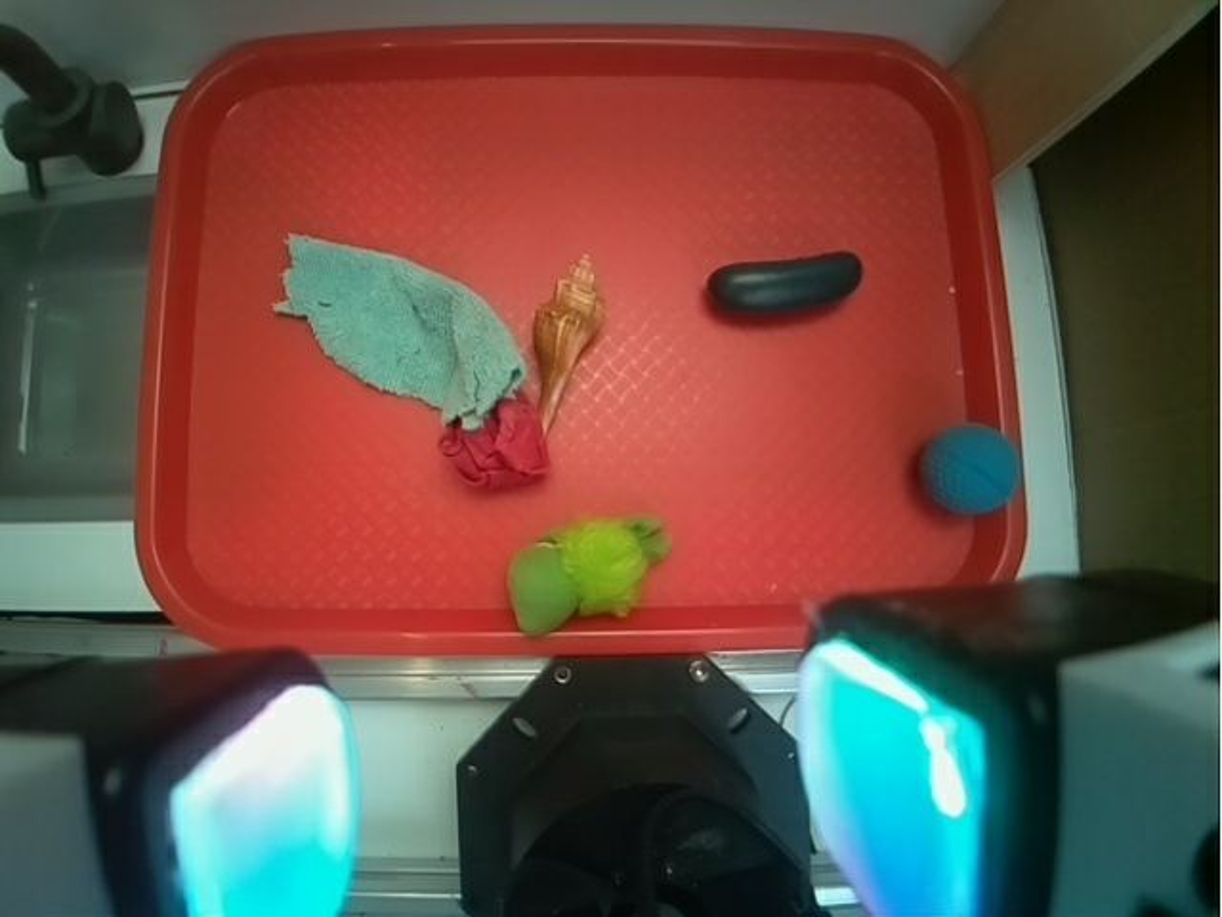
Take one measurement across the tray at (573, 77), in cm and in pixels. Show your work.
Physical size ≈ 40.2 cm
Edge pixels: (146, 340), (1009, 340)
Size in the image = 1009 − 146 = 863 px
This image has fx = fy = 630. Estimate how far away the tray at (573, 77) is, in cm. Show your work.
Depth = focal length × physical size ÷ size in the image = 630 × 40.2 ÷ 863 = 29.3 cm
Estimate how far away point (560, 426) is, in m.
0.294
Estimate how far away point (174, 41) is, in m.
0.287
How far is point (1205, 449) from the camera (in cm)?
23.2
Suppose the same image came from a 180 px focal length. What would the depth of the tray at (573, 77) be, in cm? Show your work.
Depth = focal length × physical size ÷ size in the image = 180 × 40.2 ÷ 863 = 8.4 cm
